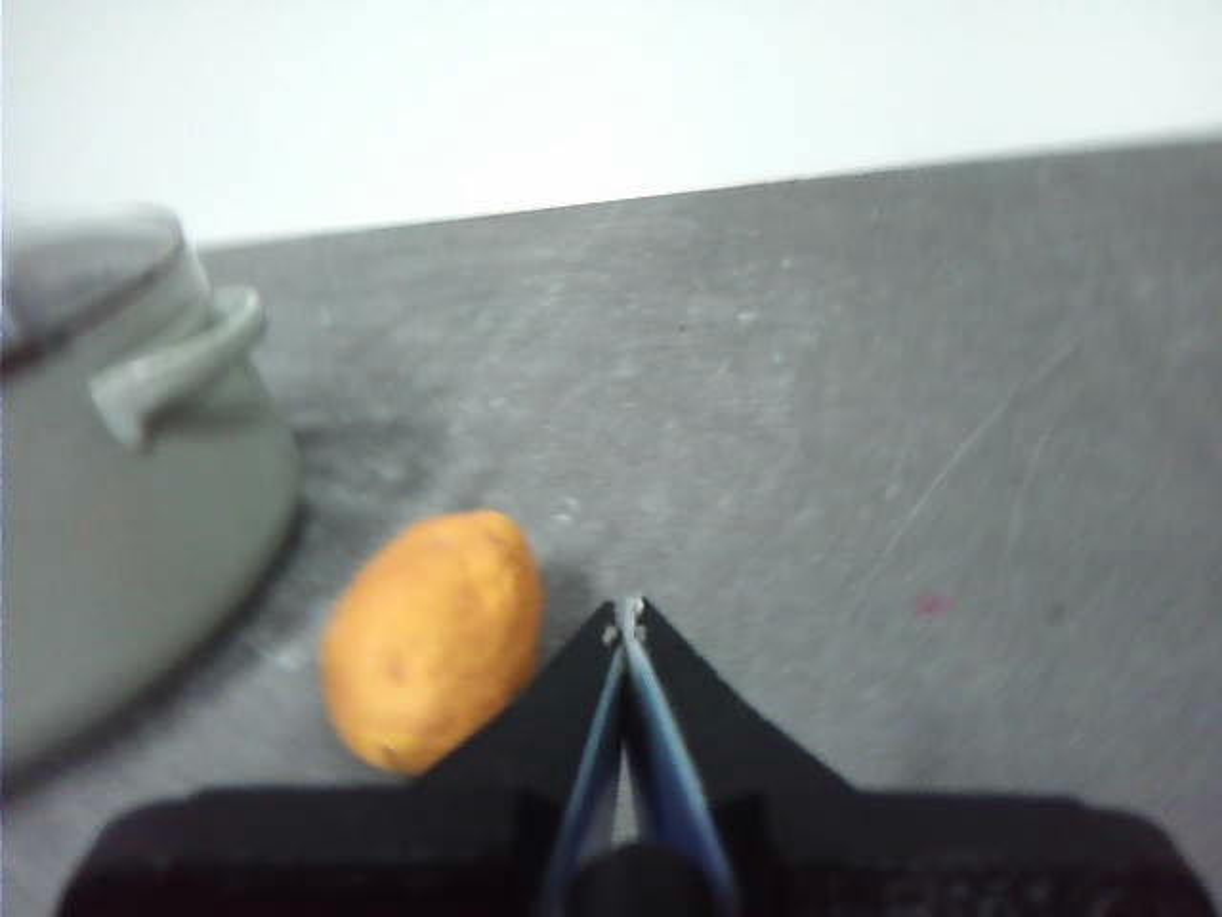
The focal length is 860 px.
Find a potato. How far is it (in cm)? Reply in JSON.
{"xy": [430, 637], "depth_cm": 25.6}
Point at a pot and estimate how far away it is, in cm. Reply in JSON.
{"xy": [125, 478], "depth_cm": 29.1}
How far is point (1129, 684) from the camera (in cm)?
25.2
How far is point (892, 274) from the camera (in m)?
0.528
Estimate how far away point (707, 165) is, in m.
0.751
